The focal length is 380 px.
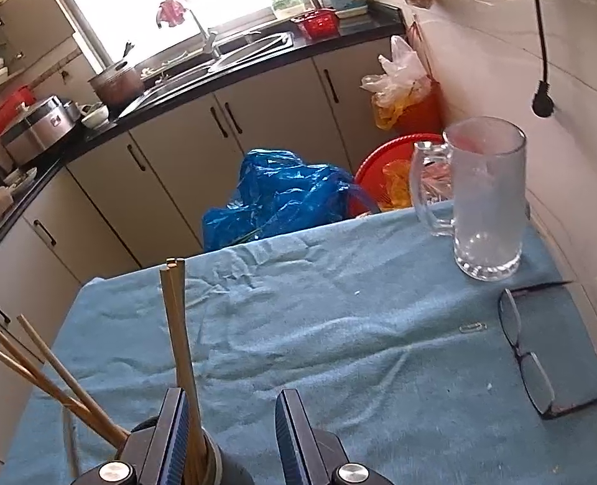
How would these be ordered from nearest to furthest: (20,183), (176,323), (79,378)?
(176,323), (79,378), (20,183)

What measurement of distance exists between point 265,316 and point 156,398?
0.512 ft

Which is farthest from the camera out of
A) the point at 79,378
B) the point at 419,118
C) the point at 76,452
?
the point at 419,118

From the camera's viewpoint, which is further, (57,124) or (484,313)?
(57,124)

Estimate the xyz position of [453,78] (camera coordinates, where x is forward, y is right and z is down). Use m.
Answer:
(0.873, 0.414, -0.431)

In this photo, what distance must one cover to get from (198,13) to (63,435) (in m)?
1.833

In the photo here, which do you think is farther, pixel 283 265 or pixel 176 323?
pixel 283 265

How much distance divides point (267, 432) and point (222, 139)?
4.017ft

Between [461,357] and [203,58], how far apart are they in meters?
1.740

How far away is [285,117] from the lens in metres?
1.328

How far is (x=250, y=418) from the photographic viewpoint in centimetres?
33.3

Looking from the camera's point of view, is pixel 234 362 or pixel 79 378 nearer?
pixel 234 362

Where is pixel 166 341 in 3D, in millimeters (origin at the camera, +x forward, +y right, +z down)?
(442, -162, 122)

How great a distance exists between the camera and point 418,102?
1.031m

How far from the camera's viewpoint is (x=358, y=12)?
1.391m

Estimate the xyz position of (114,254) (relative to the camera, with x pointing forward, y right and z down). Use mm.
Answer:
(1614, -838, 37)

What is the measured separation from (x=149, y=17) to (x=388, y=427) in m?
1.999

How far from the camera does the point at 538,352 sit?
294mm

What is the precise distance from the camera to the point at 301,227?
2.235ft

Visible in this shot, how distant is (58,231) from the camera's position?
4.212ft

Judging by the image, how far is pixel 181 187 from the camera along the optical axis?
1508 millimetres

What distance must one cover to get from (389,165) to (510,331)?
23.15 inches

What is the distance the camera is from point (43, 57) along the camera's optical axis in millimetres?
1520
